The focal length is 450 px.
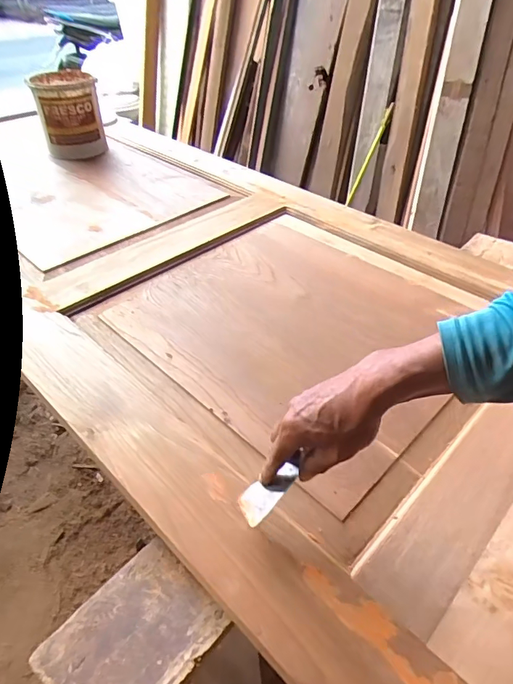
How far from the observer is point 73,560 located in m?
1.256

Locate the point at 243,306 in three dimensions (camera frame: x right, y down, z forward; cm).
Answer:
(-2.3, -6.2, 80.1)

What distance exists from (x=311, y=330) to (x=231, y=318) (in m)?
0.138

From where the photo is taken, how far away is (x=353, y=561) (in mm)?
480

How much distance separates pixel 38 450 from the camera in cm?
156.0

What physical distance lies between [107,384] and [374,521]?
15.84 inches

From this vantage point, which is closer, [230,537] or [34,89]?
[230,537]

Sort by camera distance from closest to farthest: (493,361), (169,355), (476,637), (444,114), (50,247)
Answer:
(493,361) → (476,637) → (169,355) → (50,247) → (444,114)

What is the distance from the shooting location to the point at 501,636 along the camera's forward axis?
0.422m

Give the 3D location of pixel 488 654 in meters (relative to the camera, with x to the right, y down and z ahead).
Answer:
(0.210, 0.284, 0.412)

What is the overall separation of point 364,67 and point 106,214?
5.073 ft

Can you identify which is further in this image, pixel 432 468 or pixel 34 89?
pixel 34 89

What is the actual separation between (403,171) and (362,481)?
6.377 feet

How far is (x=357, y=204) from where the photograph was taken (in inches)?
87.08

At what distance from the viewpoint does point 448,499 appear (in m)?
0.523

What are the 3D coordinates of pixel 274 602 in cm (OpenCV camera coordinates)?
(1.8, 25.4, 44.2)

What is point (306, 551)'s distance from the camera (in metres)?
0.483

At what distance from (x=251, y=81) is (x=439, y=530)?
258.2 centimetres

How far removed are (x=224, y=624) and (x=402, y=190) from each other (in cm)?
212.6

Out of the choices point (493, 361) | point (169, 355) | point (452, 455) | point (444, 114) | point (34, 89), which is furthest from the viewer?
point (444, 114)

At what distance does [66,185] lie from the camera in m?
1.186

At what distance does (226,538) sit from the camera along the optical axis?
489mm

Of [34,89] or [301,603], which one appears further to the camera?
[34,89]
